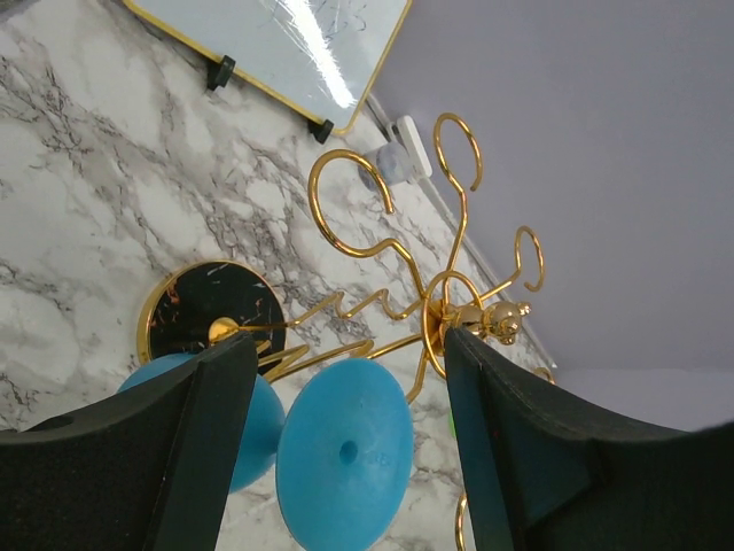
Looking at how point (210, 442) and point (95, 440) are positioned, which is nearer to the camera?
point (95, 440)

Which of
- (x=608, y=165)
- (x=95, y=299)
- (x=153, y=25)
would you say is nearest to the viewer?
(x=95, y=299)

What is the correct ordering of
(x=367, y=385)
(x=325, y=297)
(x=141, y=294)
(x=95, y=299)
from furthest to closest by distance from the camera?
(x=325, y=297)
(x=141, y=294)
(x=95, y=299)
(x=367, y=385)

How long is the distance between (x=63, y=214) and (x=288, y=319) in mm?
249

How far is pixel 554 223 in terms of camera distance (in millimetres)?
786

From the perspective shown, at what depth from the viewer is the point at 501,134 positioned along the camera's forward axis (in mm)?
690

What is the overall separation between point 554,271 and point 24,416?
0.83m

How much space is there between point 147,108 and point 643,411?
1071mm

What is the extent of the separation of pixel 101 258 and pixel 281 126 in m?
0.27

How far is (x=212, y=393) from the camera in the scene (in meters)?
0.11

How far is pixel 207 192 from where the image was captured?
47.6cm

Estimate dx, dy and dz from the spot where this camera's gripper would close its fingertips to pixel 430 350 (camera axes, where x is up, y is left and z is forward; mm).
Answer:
(-19, -39, 95)

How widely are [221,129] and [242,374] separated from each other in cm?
43.7

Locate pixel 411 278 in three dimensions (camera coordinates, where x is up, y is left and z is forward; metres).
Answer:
(0.005, -0.064, 0.723)

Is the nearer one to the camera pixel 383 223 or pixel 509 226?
pixel 383 223

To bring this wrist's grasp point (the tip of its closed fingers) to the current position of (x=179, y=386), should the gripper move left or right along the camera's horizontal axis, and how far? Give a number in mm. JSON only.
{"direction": "left", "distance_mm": 33}

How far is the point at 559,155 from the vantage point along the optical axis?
2.233ft

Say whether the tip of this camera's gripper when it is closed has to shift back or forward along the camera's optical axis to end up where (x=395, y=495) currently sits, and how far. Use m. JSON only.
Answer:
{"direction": "forward", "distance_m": 0.041}

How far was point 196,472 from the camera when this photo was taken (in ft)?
0.32

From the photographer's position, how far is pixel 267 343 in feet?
1.58

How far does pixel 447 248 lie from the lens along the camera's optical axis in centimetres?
81.7

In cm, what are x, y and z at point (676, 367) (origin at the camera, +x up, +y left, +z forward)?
(-19.0, -67.0, 97.7)

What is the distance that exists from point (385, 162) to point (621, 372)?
31.41 inches

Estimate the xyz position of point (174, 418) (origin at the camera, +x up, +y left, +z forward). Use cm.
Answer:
(-2.6, 3.8, 8.6)

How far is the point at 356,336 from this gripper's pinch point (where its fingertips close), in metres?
0.47

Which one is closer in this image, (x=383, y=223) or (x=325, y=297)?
(x=325, y=297)

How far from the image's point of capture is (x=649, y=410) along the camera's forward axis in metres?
0.96
